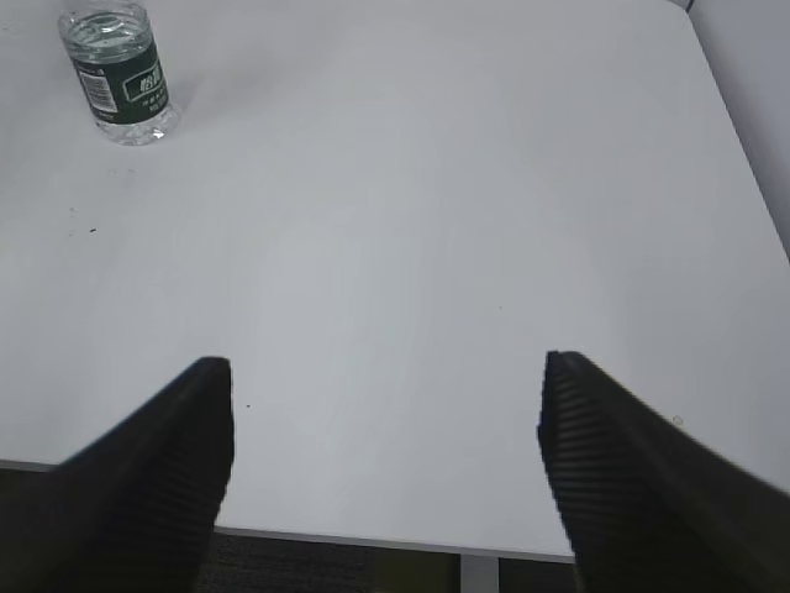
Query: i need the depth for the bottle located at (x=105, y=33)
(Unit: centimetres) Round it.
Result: Approximately 41 cm.
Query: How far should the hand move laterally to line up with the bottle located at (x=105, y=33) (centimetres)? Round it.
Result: Approximately 19 cm left.
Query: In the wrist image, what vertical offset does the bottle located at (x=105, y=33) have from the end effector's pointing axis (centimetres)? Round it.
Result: Around 5 cm up, I think.
